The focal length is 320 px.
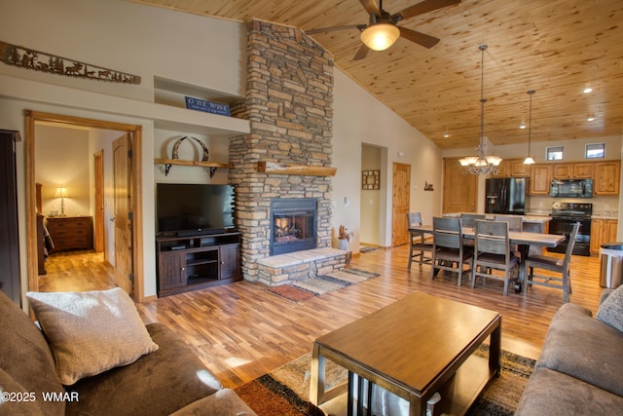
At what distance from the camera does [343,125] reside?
21.0 ft

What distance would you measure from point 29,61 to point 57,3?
67 cm

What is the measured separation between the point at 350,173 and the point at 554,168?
16.4 feet

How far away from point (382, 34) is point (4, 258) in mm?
3601

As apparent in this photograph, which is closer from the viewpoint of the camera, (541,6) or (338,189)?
(541,6)

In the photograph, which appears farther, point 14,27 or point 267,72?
point 267,72

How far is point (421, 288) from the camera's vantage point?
4562 millimetres

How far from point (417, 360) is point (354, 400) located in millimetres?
502

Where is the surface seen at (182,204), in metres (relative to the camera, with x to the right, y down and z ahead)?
(-1.75, -0.05, 4.36)

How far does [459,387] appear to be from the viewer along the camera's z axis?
83.5 inches

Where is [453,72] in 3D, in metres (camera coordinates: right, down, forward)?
(2.46, -2.35, 5.59)

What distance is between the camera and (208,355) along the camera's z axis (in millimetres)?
2693

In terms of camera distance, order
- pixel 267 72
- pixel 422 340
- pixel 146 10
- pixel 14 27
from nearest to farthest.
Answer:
pixel 422 340 < pixel 14 27 < pixel 146 10 < pixel 267 72

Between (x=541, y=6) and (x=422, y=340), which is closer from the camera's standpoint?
(x=422, y=340)

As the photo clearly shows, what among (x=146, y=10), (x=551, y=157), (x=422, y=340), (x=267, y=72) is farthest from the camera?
(x=551, y=157)

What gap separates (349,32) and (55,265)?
249 inches

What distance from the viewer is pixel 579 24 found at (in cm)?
408

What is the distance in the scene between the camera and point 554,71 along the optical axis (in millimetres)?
5059

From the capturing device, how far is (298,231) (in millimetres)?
5605

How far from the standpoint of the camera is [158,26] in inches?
152

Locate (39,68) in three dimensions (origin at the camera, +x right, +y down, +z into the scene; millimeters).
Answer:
(-2653, -1358, 3143)

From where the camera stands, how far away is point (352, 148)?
6.63 m

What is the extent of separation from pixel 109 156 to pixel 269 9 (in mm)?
3516
